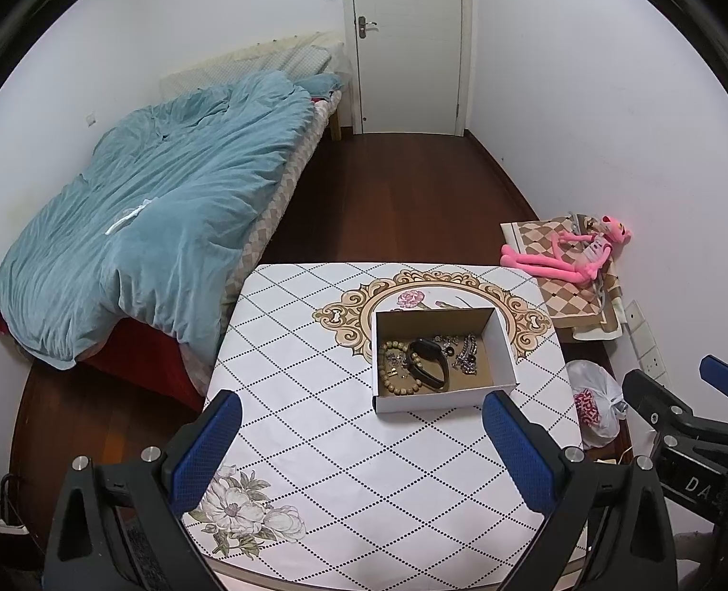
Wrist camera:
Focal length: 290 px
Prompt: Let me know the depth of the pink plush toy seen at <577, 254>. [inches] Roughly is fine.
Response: From where the picture was taken, the pink plush toy seen at <577, 254> is about 33 in away.

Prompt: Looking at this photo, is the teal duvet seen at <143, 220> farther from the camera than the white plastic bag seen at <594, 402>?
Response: No

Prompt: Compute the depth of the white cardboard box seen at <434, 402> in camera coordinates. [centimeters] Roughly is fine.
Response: The depth of the white cardboard box seen at <434, 402> is 34 cm.

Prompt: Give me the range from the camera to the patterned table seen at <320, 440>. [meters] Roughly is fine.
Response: The depth of the patterned table seen at <320, 440> is 0.34 m.

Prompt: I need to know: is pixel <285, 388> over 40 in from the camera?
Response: No

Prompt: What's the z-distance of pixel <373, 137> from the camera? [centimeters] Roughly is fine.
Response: The camera is separated from pixel <373, 137> by 216 cm.

